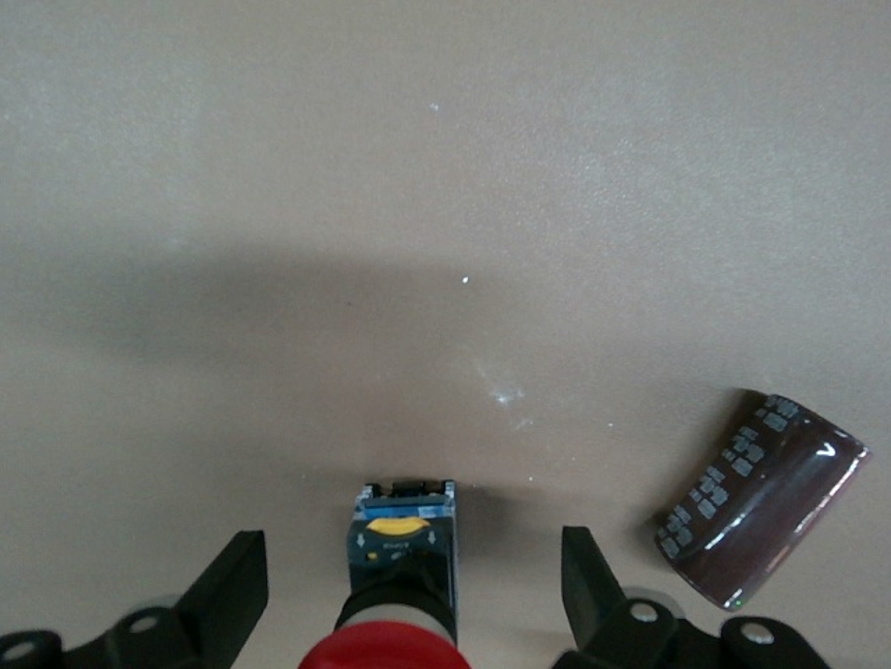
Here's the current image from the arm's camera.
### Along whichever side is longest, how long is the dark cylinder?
About 0.061 metres.

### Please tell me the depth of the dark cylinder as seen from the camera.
About 0.155 metres.

